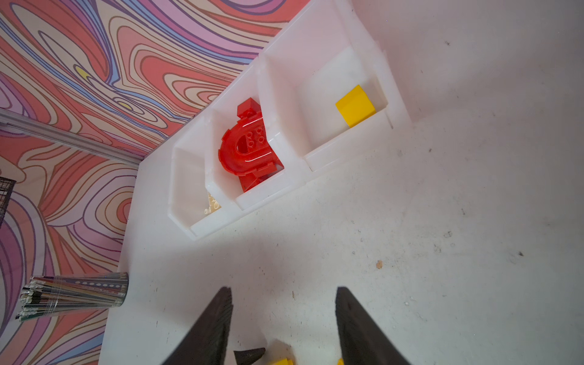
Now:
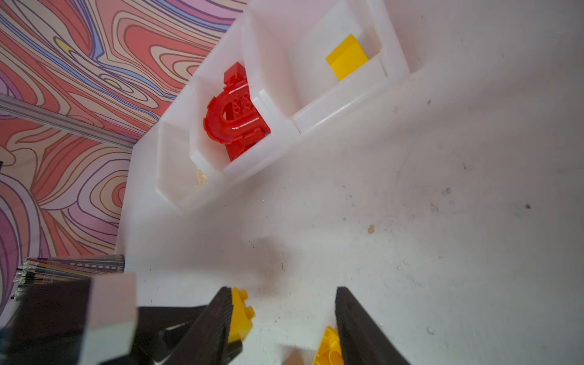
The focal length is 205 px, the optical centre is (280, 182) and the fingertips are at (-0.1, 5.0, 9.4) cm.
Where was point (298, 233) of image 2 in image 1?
[308, 263]
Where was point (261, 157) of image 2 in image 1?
[274, 190]
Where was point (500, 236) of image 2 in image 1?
[497, 279]
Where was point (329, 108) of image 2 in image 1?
[340, 151]
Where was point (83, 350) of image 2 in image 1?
out of view
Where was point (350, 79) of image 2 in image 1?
[359, 127]
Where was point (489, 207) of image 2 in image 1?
[487, 252]
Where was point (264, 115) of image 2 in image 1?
[279, 154]
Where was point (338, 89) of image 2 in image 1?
[348, 135]
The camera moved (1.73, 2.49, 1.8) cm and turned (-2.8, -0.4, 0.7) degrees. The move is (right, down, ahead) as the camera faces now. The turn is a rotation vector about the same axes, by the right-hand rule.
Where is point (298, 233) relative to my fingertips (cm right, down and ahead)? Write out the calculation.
Same point in image 1: (308, 263)
Lens distortion: small, but non-square pixels can throw off triangulation
Depth by eye ~ 23.7 cm
Right of the camera ~ 2.1 cm
Down from the camera ~ 5.6 cm
From the fingertips = (right, down, depth) - fingertips = (2.1, 5.6, 23.7) - (-0.1, 5.0, 9.4) = (2.2, 0.6, 14.3) cm
Between the fingers? no
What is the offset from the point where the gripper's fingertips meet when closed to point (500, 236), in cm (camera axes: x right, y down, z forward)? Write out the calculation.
Same point in image 1: (497, 279)
Lens distortion: small, but non-square pixels can throw off triangulation
Depth by eye ~ 13.7 cm
Right of the camera ~ 14.8 cm
Down from the camera ~ 3.4 cm
From the fingertips = (right, down, depth) - fingertips = (14.8, 3.4, 13.7) - (-0.1, 5.0, 9.4) = (14.9, -1.6, 4.3) cm
Between the fingers? no
